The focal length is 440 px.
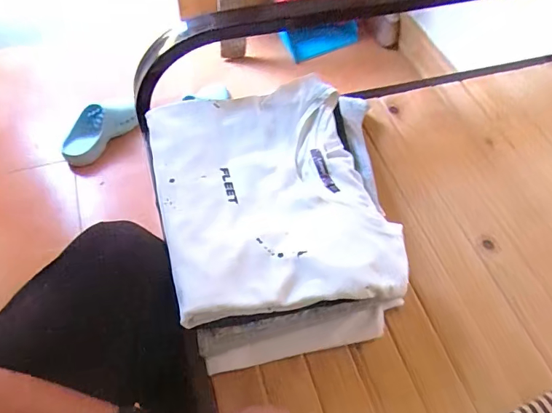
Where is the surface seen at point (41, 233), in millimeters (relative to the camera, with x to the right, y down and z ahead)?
(-542, 63, 1009)

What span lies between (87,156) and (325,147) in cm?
73.2

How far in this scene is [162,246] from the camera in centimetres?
44.2

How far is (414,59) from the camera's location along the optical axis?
1.435m

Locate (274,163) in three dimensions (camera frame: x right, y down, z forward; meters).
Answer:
(-0.001, -0.051, 0.523)

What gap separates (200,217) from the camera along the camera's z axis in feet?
1.509

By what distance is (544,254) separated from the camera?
558mm

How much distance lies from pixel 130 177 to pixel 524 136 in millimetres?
830

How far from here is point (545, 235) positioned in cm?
57.0

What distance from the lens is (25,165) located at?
1.074 meters

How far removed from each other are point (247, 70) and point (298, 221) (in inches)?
40.27

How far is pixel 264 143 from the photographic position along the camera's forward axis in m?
0.548

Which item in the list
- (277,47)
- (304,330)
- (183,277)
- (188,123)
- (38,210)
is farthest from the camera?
(277,47)

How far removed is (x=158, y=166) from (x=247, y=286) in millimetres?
187

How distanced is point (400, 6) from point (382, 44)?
0.833 m

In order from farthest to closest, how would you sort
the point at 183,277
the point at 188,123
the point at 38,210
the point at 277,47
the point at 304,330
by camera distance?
the point at 277,47
the point at 38,210
the point at 188,123
the point at 304,330
the point at 183,277

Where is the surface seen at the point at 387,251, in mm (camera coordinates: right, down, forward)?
(115, 47, 450)

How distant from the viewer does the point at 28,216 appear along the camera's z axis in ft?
3.375

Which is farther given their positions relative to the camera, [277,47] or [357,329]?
[277,47]

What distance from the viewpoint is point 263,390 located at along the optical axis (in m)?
0.460

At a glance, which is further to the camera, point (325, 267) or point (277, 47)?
point (277, 47)

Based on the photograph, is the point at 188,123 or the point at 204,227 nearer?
the point at 204,227

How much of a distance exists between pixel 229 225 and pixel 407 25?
46.03 inches
